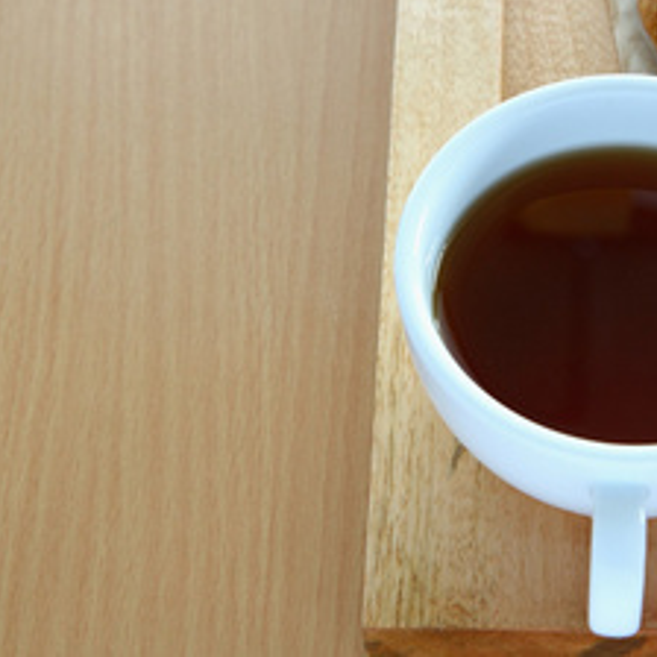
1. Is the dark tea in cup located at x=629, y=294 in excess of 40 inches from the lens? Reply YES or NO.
NO.
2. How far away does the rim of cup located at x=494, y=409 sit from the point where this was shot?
It's about 15.7 inches away.
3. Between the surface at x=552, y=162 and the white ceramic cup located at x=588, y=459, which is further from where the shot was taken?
It's the surface at x=552, y=162.
